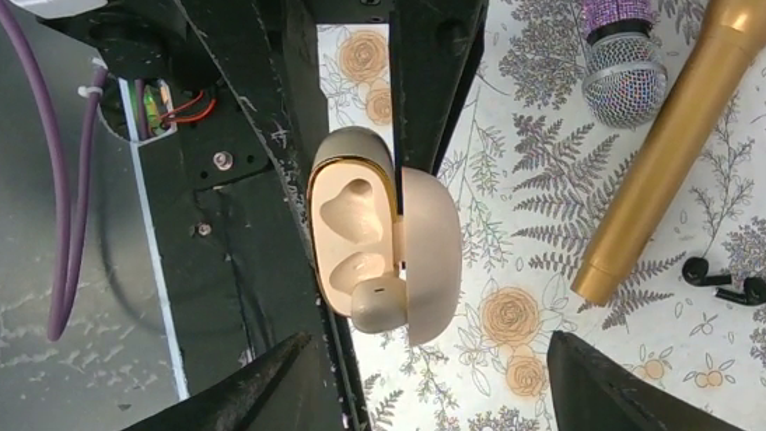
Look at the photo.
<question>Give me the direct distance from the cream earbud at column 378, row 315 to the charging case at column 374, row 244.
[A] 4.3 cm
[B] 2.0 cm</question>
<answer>B</answer>
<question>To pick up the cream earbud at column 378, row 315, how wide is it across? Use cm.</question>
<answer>1.4 cm</answer>
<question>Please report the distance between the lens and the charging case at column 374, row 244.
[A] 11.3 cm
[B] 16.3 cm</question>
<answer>B</answer>
